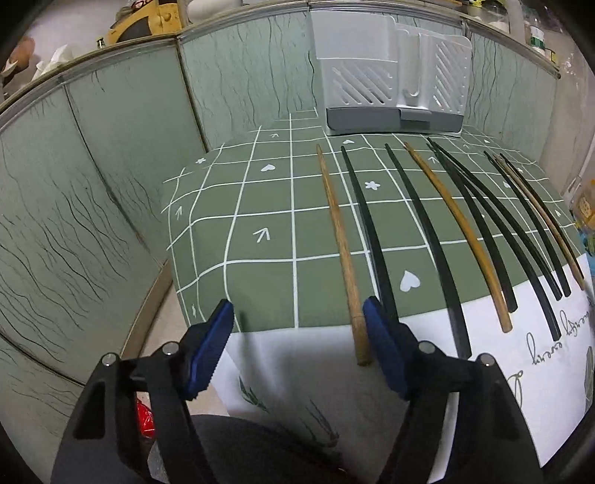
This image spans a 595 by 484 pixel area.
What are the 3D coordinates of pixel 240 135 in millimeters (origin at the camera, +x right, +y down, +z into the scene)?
(-87, -170, 313)

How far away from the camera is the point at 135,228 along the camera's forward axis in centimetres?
52.2

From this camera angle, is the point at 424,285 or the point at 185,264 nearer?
the point at 424,285

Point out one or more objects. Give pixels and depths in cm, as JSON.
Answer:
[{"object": "grey utensil holder", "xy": [391, 92], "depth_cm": 23.6}, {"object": "green checked tablecloth", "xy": [267, 208], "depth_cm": 19.0}]

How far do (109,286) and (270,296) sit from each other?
56.1 centimetres

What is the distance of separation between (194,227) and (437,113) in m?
0.356

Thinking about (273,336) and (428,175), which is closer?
(273,336)

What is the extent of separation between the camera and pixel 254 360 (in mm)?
127

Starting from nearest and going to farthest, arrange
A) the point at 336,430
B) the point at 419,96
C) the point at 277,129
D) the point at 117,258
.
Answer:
the point at 336,430
the point at 419,96
the point at 277,129
the point at 117,258

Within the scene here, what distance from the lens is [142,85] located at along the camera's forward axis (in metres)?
0.415

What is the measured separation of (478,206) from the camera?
166mm

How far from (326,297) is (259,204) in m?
0.104

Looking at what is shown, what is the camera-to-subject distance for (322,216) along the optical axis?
0.581ft

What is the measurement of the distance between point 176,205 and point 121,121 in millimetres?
464

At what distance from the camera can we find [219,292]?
0.149m

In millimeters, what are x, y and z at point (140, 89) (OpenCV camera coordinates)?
(-444, -445, 415)

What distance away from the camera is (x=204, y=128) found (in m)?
0.725

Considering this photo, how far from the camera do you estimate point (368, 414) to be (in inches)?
3.40
